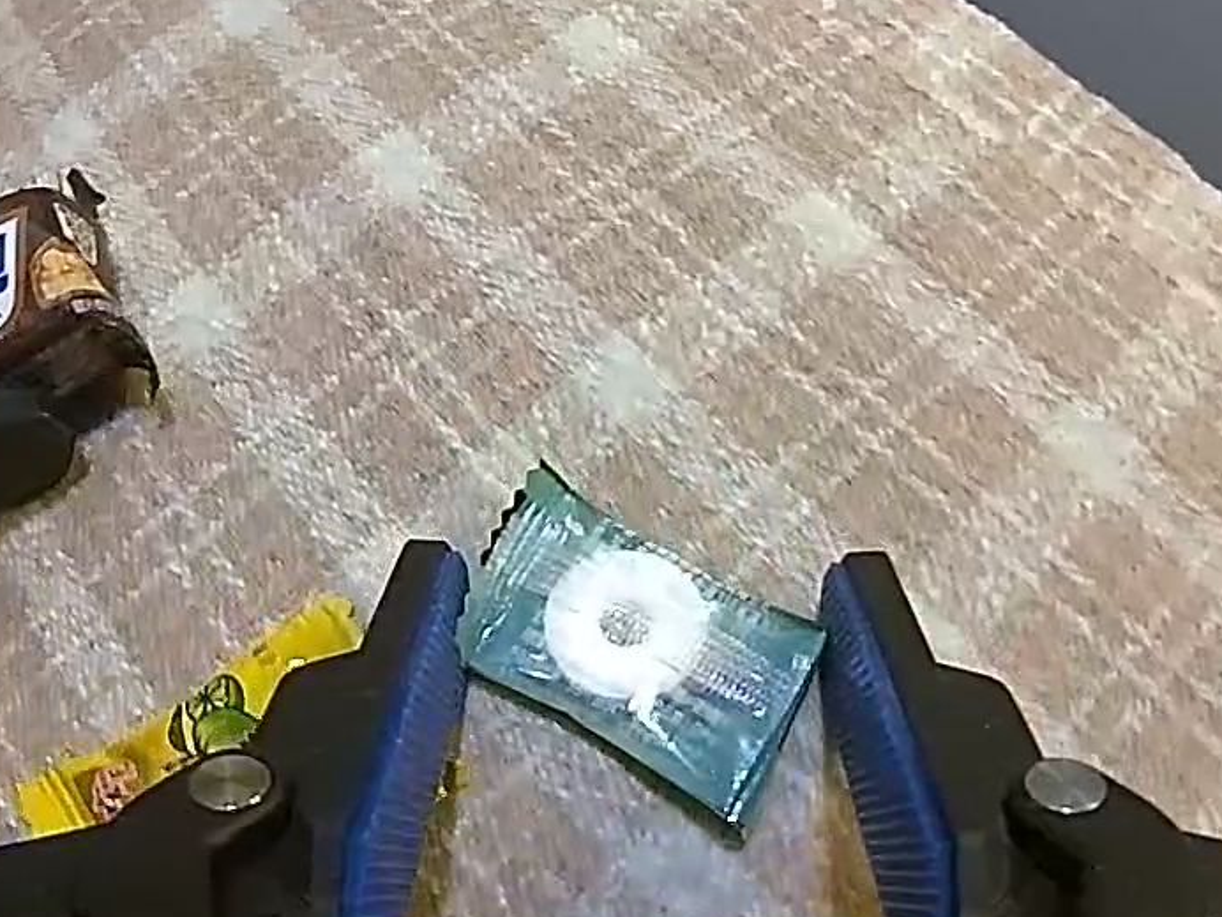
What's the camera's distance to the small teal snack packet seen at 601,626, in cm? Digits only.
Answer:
11.9
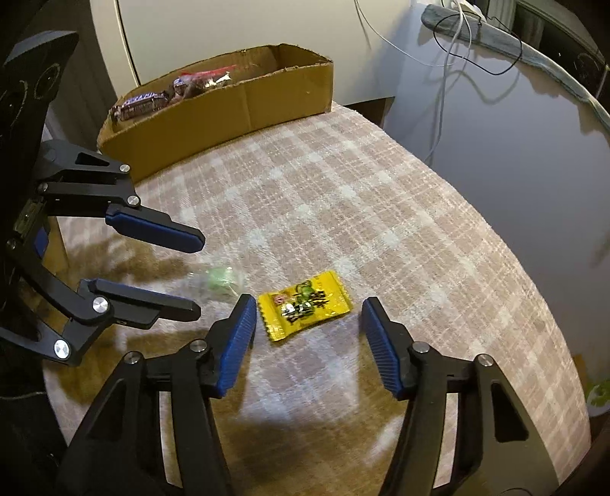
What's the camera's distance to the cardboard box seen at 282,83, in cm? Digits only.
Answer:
18.7
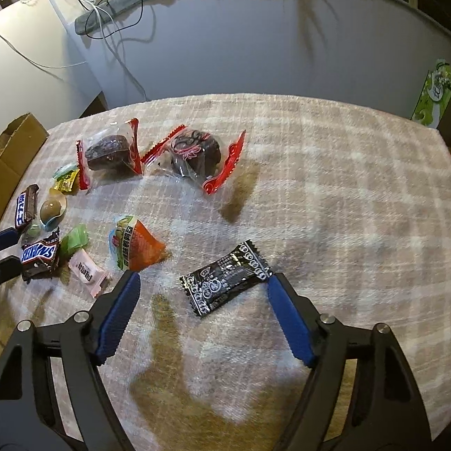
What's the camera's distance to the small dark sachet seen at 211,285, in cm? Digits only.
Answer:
12.4
